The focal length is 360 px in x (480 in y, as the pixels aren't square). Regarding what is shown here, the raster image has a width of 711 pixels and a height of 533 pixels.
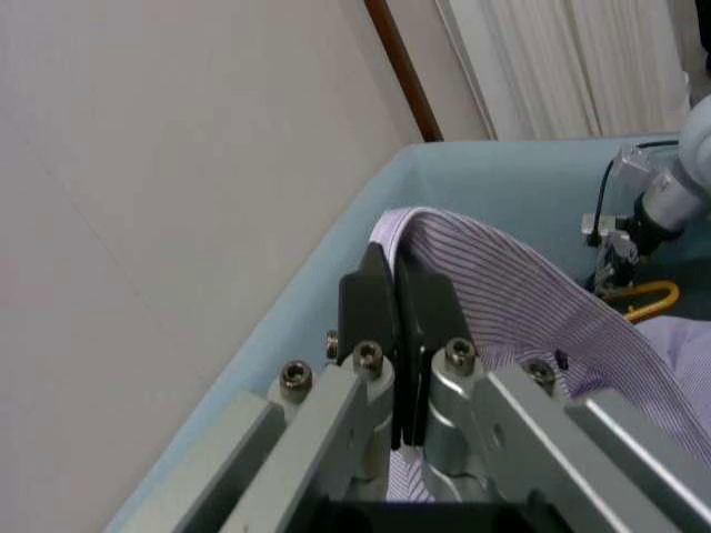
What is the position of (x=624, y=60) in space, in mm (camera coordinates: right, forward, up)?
(774, 1006, 441)

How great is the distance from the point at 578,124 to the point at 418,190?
67.6 cm

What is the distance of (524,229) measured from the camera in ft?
2.47

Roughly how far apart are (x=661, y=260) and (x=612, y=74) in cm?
64.9

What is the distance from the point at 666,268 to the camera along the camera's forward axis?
597 mm

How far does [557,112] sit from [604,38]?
19.7cm

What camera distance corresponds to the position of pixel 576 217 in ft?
2.21

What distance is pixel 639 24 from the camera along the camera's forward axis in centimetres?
95.2

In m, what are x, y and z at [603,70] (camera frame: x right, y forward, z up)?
(0.739, 1.042, 0.435)

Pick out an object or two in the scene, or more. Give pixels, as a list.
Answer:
- striped shirt [488, 277]

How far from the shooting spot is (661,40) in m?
0.95

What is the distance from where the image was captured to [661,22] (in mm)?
933

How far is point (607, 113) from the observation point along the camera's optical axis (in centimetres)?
110.0

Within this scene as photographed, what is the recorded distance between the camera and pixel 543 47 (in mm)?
1073
